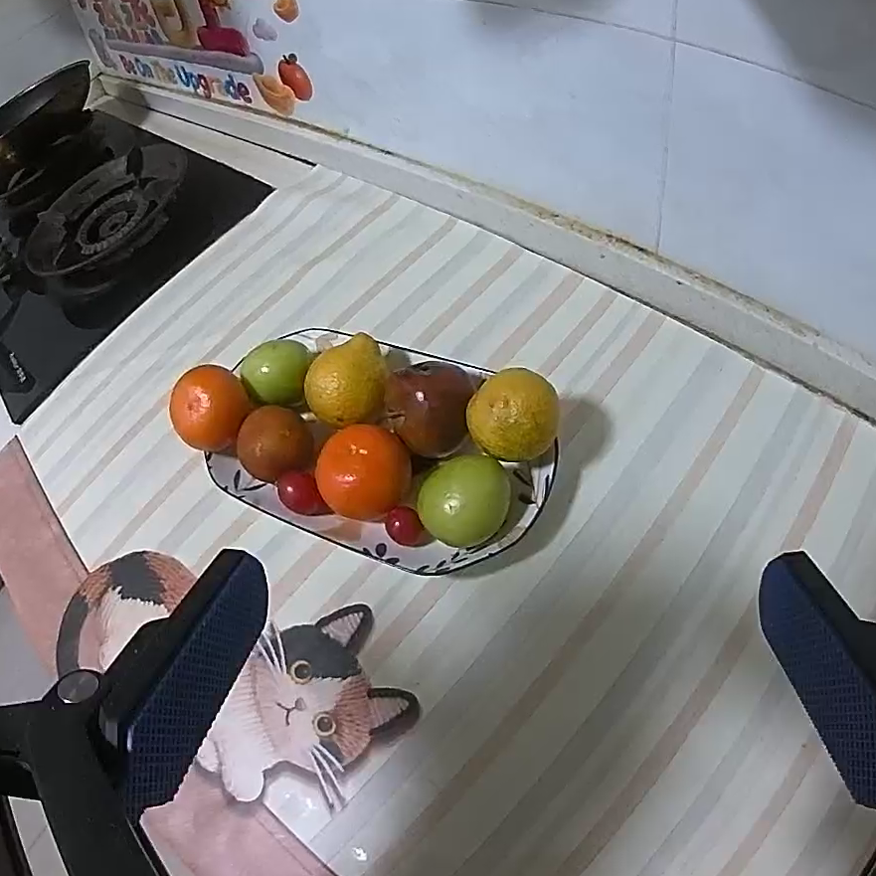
Query: Is the green apple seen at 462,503 thinner than 3cm in width?
Result: No.
Query: Tell me the move, in the camera's own directions (left/right, up/down, forward/back), that brings the brown fruit seen at 274,444 to where the plate seen at 534,476 is.
Result: Right: 17.4cm, down: 2.0cm, forward: 1.1cm.
Query: Pick the yellow fruit seen at 512,418 as your reference: is the brown fruit seen at 274,444 to the left or to the right in the frame?
Result: Left.
Query: To bring the green apple to the brown fruit seen at 274,444, should the robot move it toward the left or the right side of the image?
Result: Left.
Query: Do you think the yellow fruit seen at 512,418 is too wide for the gripper fingers if they open to 2.5cm?
Result: Yes.
